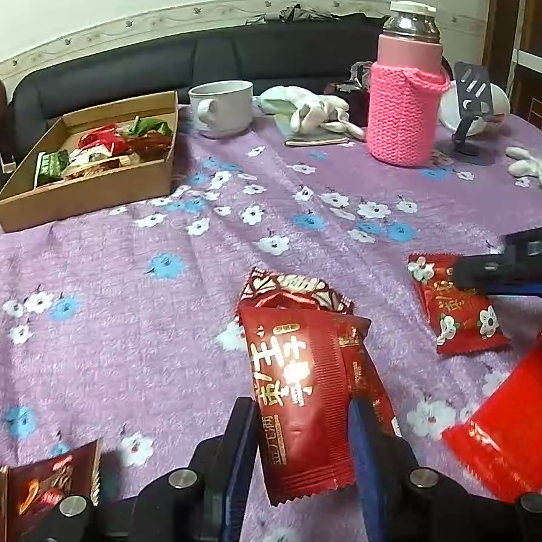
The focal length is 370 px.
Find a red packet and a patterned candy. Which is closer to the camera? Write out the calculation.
Red packet: at (299, 392), depth ~ 11.5 cm
Patterned candy: at (296, 291), depth ~ 21.3 cm
Comparison: 11.5 < 21.3
Closer to the camera: red packet
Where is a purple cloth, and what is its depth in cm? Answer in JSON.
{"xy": [91, 300], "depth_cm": 23.5}
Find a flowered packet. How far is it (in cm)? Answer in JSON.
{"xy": [463, 316], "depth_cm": 20.4}
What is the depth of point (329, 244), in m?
0.274
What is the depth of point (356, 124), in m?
0.453
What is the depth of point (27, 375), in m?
0.187
